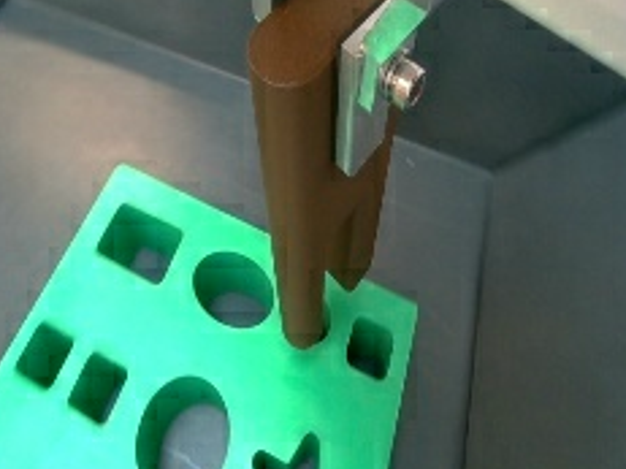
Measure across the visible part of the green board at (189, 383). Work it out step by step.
Physical span ≈ 23.8 cm
Edge pixels: (10, 350), (394, 421)
Span in the image = √((394 - 10)² + (421 - 350)²) = 391 px
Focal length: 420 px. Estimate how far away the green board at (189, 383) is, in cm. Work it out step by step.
Distance from the camera = focal length × physical span / span in the image = 420 × 23.8 / 391 = 25.6 cm
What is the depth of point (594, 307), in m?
0.26
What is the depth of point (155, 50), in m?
0.45
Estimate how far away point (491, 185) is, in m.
0.39
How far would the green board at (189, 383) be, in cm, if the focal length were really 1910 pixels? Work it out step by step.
Distance from the camera = focal length × physical span / span in the image = 1910 × 23.8 / 391 = 116.3 cm
